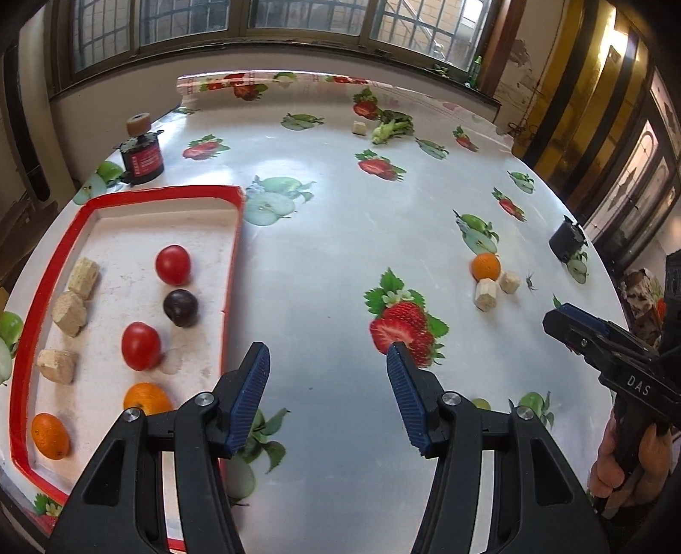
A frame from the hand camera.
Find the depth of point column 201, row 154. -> The camera is 32.3 centimeters from point column 201, row 154.
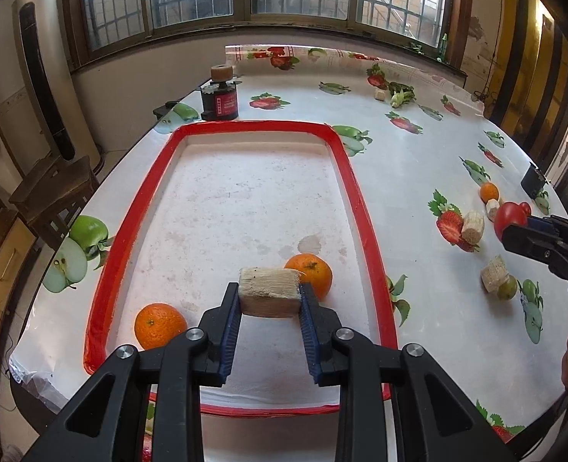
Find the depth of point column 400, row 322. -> The camera is 16.3 centimeters from point column 400, row 322.
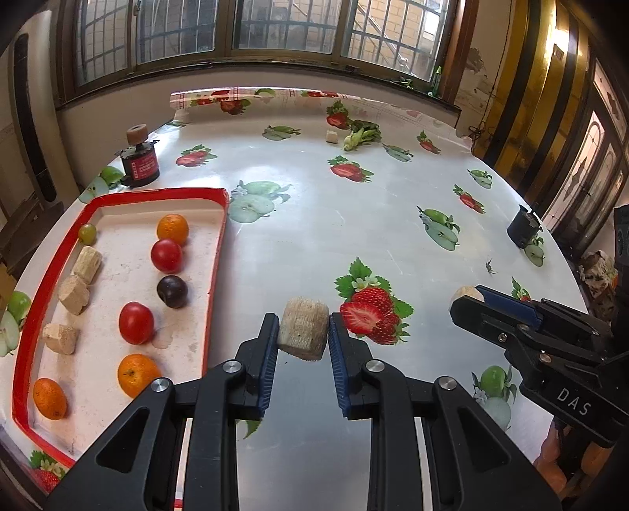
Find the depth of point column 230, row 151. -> The camera is 39.2 centimeters from point column 230, row 151.
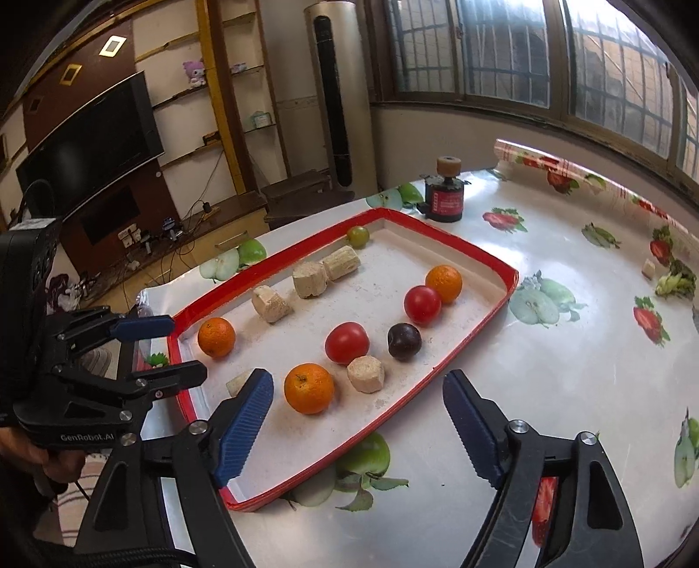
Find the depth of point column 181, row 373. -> The camera is 13.6 centimeters from point column 181, row 373.
